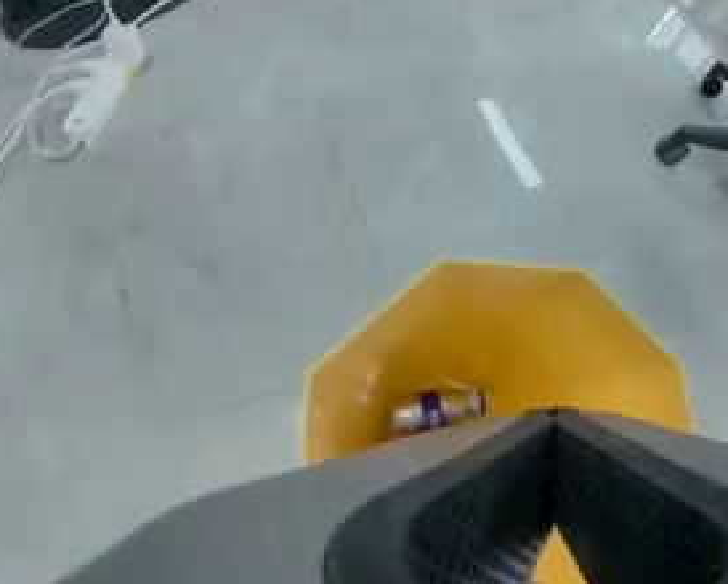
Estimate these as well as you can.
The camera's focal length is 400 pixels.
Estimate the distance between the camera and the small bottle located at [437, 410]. The camera is 43.3 cm from the small bottle located at [437, 410].
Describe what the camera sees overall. The camera looks down at a smooth grey floor, with a dark gripper at the bottom of the view. Below the gripper is a yellow eight-sided container holding a small shiny item with a purple band. A white power strip with cables lies at the upper left, and parts of what look like chair legs with casters show at the right edge.
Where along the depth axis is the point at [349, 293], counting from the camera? Approximately 53.1 cm.
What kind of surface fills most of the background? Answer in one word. Floor
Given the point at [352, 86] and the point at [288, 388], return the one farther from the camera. The more distant is the point at [352, 86].
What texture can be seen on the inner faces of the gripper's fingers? They have a fine grid-like pattern of small bumps or holes.
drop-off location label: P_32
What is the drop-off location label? It is P_32.
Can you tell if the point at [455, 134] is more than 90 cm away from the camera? no
